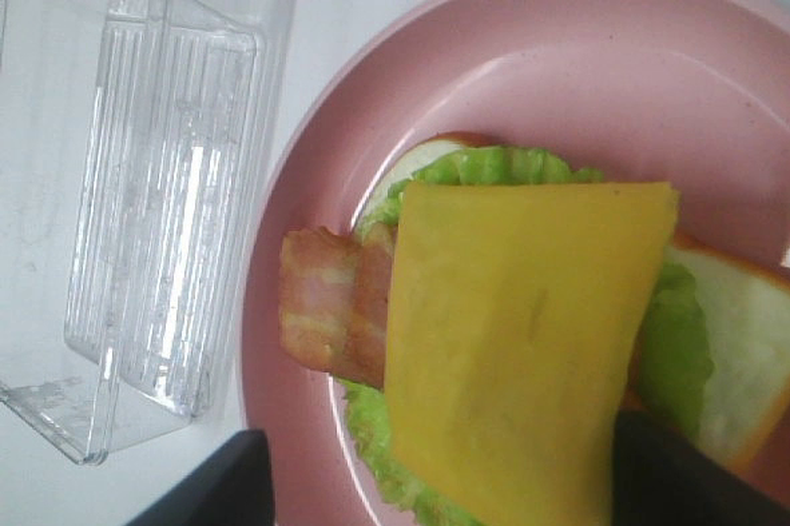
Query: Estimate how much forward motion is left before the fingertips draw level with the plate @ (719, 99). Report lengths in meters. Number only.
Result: 0.066
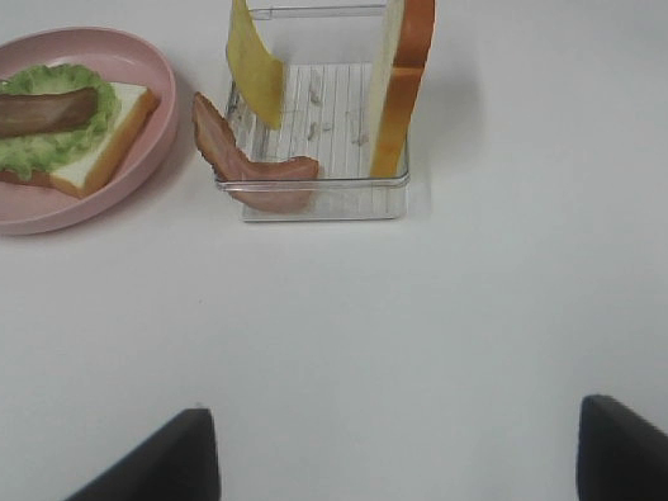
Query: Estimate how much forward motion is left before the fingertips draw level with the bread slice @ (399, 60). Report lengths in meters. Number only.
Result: 0.313
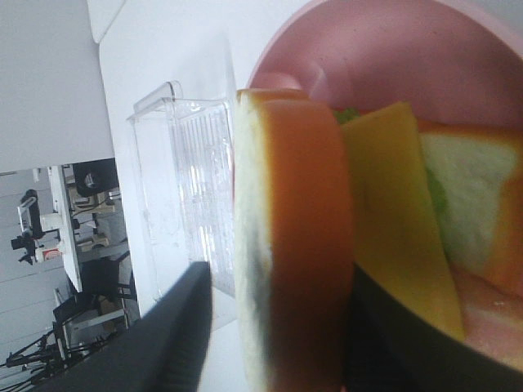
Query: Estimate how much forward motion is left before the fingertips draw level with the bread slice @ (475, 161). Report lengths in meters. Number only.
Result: 0.019
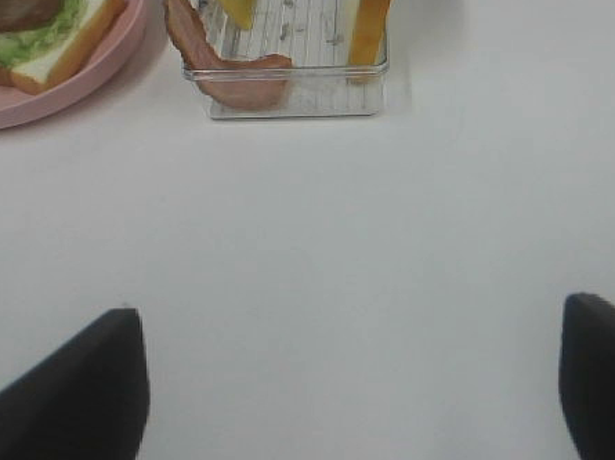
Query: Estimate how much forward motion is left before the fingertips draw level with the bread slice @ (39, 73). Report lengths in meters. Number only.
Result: 0.376
